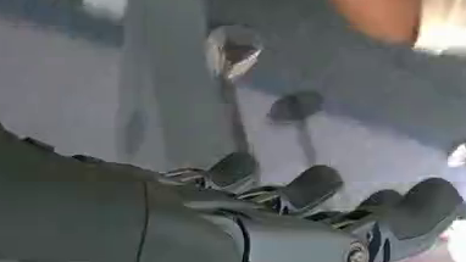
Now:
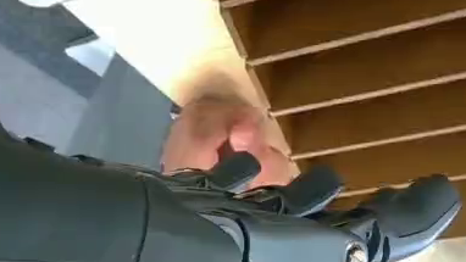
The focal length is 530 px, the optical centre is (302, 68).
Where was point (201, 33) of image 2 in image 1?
out of view
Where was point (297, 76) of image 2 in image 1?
out of view
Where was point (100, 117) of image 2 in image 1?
[140, 36]
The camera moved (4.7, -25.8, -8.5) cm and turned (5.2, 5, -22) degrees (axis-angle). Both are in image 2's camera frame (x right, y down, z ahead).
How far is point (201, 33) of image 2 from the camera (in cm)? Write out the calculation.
Match in image 1: out of view, so can't triangulate
Depth ≈ 34.4 cm
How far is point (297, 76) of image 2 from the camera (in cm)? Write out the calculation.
Match in image 1: out of view, so can't triangulate
Depth ≈ 22.4 cm
